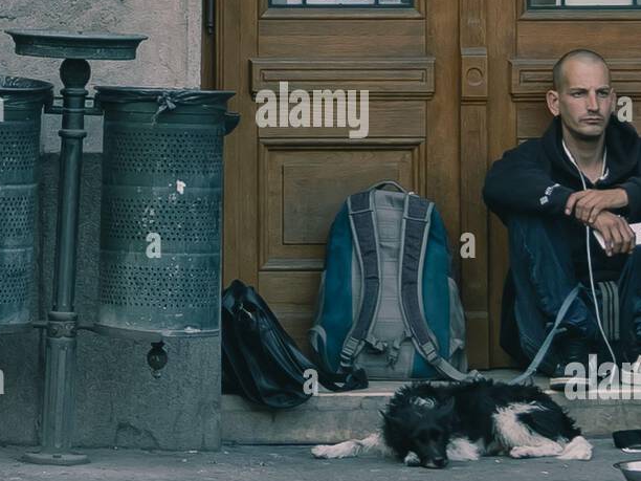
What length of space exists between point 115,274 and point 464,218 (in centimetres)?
170

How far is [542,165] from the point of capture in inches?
340

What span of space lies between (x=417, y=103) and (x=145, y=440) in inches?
66.9

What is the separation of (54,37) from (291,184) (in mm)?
1553

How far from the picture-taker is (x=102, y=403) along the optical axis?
8.19 m

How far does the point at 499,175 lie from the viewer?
28.3 ft

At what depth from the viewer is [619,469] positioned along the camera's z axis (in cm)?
790

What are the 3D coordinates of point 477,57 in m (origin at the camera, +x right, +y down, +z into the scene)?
(0.60, -0.70, 8.84)

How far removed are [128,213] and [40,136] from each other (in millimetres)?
429

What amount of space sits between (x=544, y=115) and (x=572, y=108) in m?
0.29

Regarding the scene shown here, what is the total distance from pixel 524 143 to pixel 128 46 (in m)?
1.82

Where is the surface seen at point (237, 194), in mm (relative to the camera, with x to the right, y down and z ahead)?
(-316, -175, 8787)

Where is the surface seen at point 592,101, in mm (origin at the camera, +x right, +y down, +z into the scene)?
(1010, -518, 8608)

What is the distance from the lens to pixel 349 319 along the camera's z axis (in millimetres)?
8625

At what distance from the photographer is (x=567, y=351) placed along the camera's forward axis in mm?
8617

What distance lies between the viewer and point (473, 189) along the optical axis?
8.91m

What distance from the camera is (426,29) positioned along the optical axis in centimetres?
885

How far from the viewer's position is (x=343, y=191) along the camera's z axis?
29.0 ft
